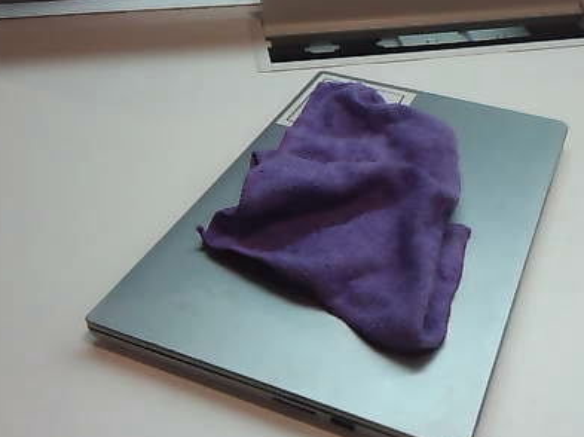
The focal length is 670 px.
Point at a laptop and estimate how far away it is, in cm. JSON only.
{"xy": [207, 320], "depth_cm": 39.2}
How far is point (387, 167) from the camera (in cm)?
43.3
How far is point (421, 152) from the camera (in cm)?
47.8
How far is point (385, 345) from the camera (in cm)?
37.7
